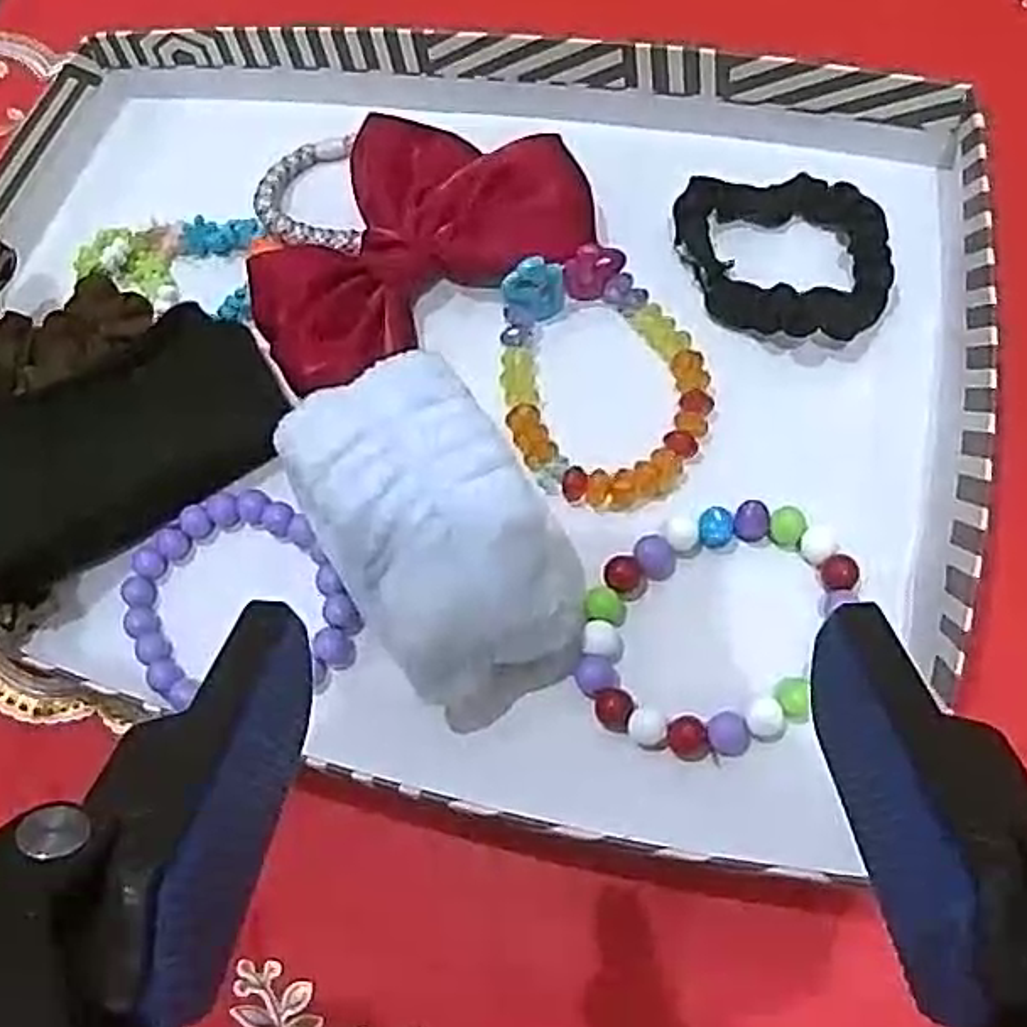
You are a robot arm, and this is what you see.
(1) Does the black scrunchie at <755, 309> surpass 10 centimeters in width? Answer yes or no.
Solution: No
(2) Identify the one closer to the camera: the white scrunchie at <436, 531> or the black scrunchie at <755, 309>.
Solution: white scrunchie
